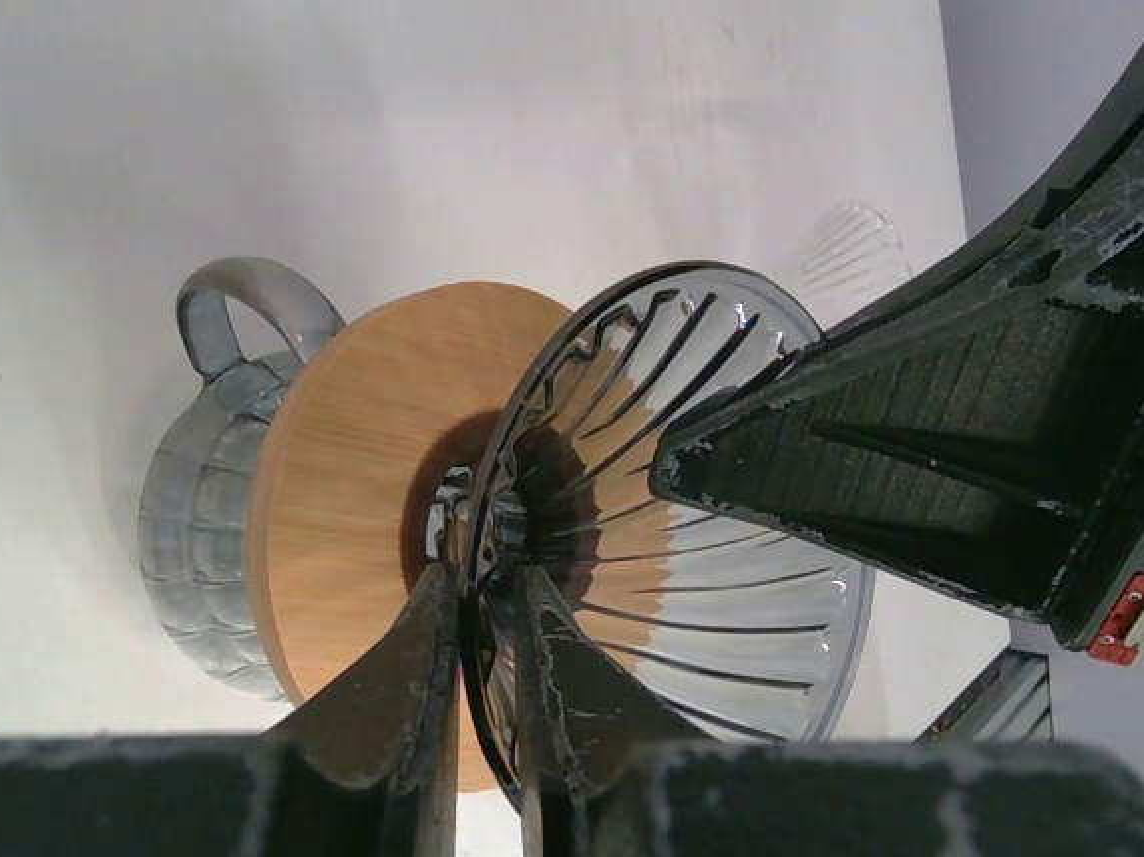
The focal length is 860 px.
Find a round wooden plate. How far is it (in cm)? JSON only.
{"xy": [398, 396], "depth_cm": 18.9}
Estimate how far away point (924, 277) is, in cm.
17.4
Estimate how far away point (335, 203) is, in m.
0.289
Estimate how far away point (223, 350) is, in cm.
25.4
